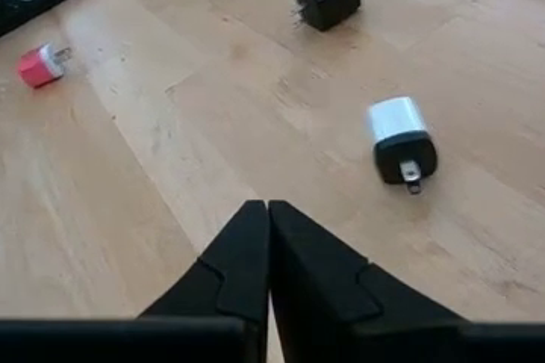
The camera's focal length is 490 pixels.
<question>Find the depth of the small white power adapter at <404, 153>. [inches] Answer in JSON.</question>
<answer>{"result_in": 9.4}</answer>
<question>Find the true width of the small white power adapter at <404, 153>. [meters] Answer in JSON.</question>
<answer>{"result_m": 0.027}</answer>
